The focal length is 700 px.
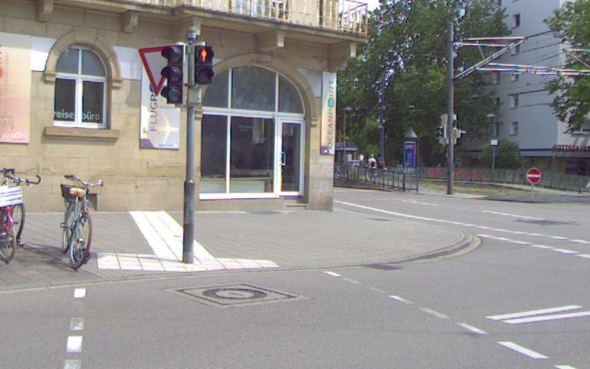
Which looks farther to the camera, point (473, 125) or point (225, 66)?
point (473, 125)

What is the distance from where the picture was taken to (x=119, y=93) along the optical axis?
15620 millimetres

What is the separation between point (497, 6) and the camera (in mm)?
77728

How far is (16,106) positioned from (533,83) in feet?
227

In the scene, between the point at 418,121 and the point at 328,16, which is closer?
the point at 328,16

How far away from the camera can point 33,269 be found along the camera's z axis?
852 cm

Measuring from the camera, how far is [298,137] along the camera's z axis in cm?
1981

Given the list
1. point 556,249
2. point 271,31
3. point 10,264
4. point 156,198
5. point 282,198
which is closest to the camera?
point 10,264

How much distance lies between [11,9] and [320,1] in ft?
29.6

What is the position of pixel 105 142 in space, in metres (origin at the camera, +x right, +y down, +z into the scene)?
(-4.29, -0.90, 15.39)

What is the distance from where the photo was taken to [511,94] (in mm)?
80365

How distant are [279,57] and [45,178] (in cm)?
730

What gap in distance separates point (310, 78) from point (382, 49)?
205ft

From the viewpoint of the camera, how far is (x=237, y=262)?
9.95m

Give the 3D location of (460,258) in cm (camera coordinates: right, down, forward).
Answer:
(258, 114, 1209)

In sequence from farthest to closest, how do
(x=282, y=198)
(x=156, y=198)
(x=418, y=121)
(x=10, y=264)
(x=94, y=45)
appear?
(x=418, y=121) → (x=282, y=198) → (x=156, y=198) → (x=94, y=45) → (x=10, y=264)

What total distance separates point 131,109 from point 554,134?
64439mm

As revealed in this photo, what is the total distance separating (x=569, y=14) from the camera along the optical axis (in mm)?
69776

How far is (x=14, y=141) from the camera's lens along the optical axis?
13954mm

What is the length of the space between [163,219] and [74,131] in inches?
113

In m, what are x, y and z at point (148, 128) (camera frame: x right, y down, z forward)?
(-3.44, -1.26, 16.16)

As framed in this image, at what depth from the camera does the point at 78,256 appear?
873cm

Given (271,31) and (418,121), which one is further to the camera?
(418,121)
